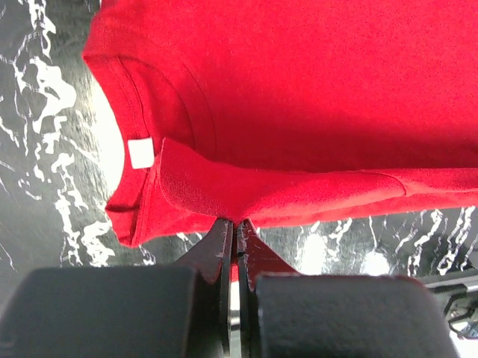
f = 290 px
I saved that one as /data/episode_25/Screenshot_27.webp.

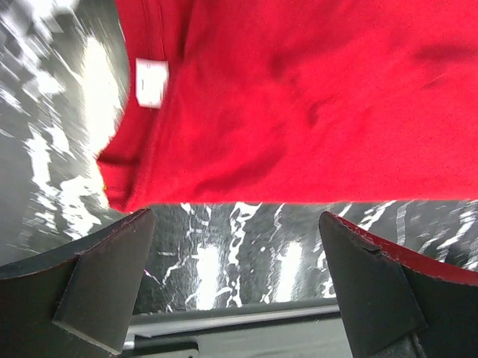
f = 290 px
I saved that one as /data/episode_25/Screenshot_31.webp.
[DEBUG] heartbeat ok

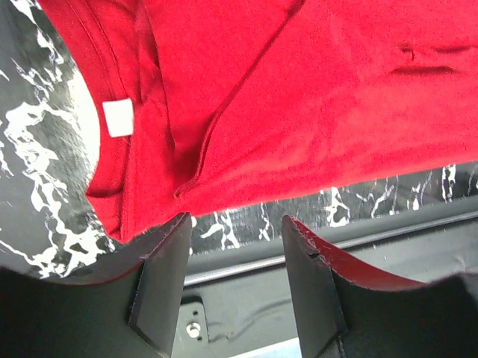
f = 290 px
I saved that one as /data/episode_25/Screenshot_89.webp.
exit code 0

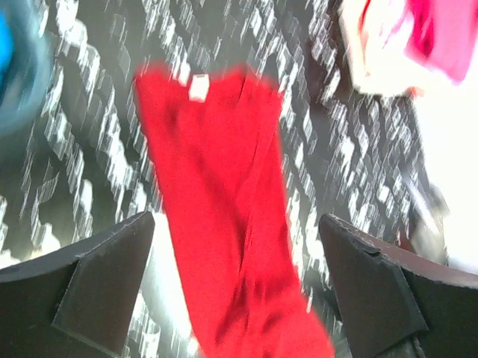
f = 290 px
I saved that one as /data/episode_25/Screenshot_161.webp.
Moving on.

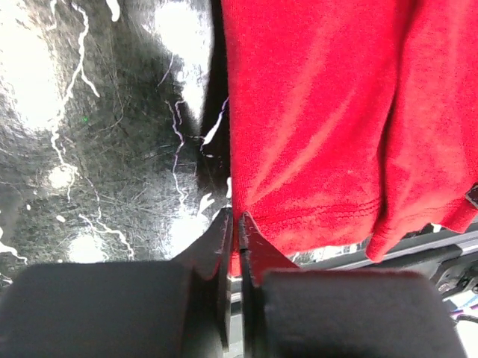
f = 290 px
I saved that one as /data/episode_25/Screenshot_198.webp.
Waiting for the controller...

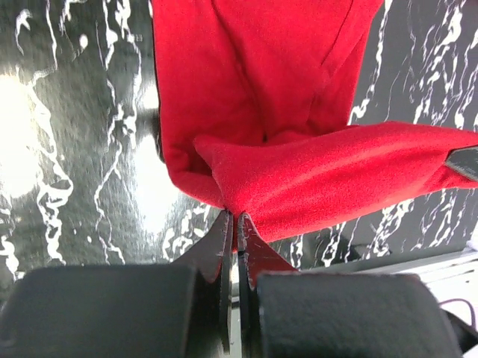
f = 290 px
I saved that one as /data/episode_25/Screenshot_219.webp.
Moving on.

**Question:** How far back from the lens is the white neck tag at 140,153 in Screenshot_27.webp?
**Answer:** 260mm

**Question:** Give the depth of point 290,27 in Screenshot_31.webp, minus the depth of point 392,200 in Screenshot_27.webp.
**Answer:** -129mm

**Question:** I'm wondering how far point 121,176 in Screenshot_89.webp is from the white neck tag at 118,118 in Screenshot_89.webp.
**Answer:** 48mm

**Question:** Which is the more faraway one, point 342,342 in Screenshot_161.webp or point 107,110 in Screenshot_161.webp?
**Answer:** point 342,342 in Screenshot_161.webp

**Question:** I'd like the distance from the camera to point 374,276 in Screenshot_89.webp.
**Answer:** 70mm

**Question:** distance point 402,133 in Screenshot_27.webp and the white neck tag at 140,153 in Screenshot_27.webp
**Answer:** 272mm

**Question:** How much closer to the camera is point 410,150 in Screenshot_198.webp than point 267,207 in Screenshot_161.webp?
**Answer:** 316mm

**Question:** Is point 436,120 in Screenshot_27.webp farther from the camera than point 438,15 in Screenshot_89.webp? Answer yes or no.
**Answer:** yes

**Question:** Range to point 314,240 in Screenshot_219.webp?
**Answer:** 409mm

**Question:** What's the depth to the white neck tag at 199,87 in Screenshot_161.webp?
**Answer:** 481mm

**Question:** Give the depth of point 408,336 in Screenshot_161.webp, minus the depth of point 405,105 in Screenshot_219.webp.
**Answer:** -318mm

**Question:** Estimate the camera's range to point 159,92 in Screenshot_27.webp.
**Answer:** 240mm

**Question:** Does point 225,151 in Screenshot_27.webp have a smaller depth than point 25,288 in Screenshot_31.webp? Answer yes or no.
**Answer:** no

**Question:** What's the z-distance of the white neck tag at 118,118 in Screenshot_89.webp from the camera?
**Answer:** 218mm

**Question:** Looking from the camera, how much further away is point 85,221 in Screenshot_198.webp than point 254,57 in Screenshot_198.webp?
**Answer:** 22mm

